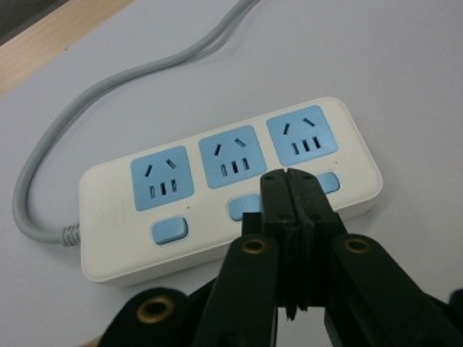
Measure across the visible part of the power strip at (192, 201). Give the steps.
Physical size ~ 16.5 cm
Endpoints: (81, 235), (366, 148)
Size in pixels = sqrt((366 - 81)**2 + (235 - 148)**2) = 298 px
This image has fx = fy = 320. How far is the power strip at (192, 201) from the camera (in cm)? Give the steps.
Distance from the camera = focal length * physical size / size in pixels = 320 * 16.5 / 298 = 17.7 cm
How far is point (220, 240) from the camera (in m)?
0.162
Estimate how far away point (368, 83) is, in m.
0.232
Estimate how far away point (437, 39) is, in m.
0.244
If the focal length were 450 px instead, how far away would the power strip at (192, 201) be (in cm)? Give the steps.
Distance from the camera = focal length * physical size / size in pixels = 450 * 16.5 / 298 = 24.9 cm
